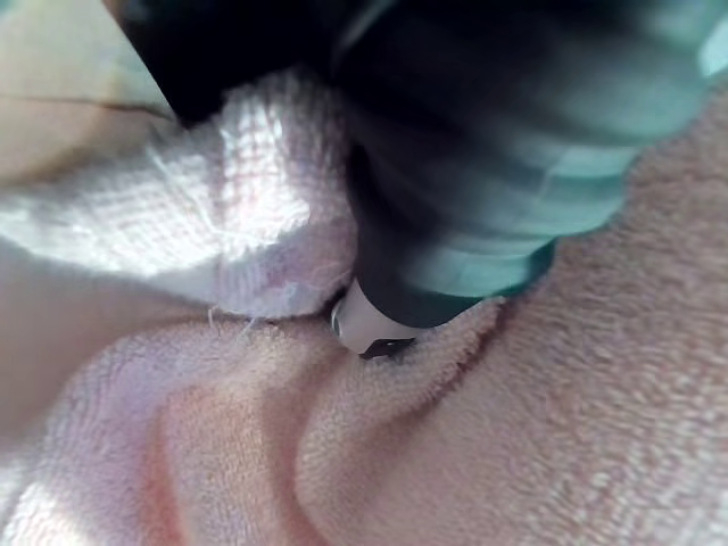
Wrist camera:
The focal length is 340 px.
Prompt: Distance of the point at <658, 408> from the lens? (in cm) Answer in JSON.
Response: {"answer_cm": 7.0}

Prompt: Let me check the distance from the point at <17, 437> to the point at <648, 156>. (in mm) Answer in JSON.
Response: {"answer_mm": 175}

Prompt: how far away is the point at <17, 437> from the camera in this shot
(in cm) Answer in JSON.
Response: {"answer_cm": 8.7}

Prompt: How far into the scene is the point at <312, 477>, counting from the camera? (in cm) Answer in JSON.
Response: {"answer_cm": 9.2}

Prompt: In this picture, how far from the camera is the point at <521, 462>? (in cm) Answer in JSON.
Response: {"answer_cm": 7.9}

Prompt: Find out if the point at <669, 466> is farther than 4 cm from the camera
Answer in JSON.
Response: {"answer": true}

